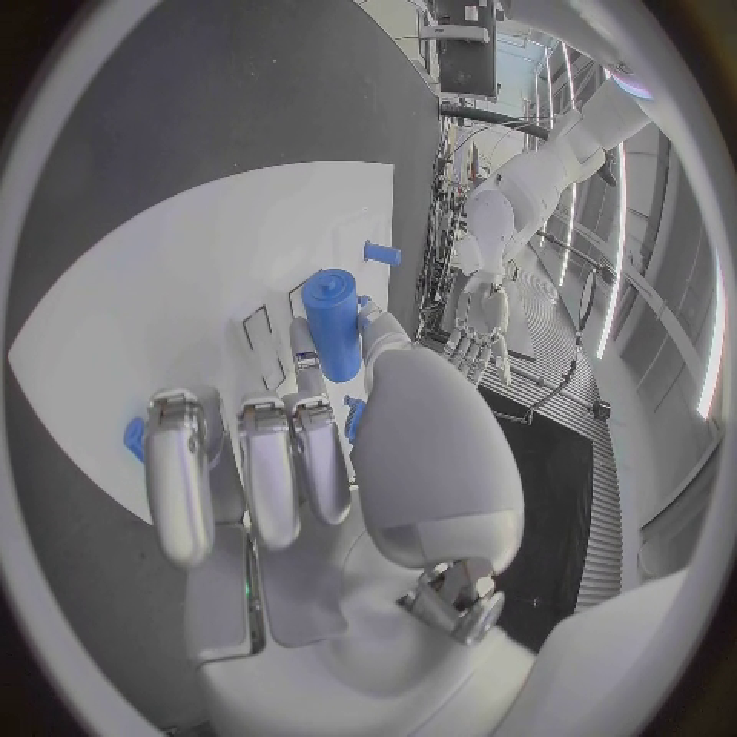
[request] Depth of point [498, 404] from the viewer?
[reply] 101.6 cm
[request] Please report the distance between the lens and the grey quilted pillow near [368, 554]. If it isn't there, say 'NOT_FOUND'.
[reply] NOT_FOUND
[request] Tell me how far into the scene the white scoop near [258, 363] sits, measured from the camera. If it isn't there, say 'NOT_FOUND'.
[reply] NOT_FOUND
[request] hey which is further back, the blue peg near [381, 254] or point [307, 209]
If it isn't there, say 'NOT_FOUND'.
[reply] The blue peg near [381, 254]
